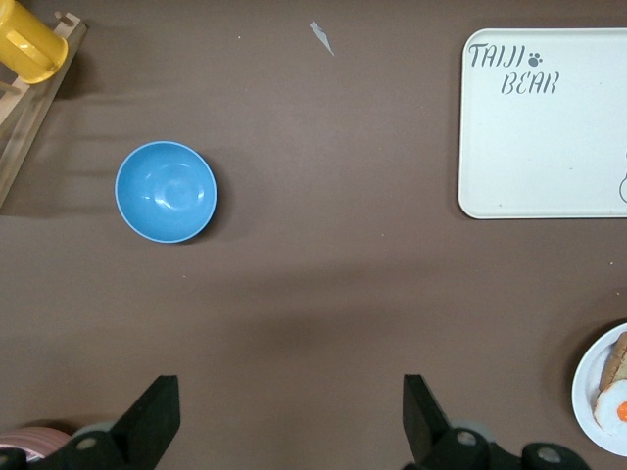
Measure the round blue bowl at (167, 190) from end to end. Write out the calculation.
Actual size ≈ 13.4 cm
Opposite edges: (115, 191), (217, 191)
Size in pixels = 217 − 115 = 102 px
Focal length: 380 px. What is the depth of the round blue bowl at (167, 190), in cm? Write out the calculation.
Depth = focal length × actual size / size in pixels = 380 × 13.4 / 102 = 49.9 cm
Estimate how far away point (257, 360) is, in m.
0.579
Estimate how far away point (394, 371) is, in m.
0.585
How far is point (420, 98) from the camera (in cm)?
53.7
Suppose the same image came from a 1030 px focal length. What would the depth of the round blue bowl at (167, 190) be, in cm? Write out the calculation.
Depth = focal length × actual size / size in pixels = 1030 × 13.4 / 102 = 135.3 cm
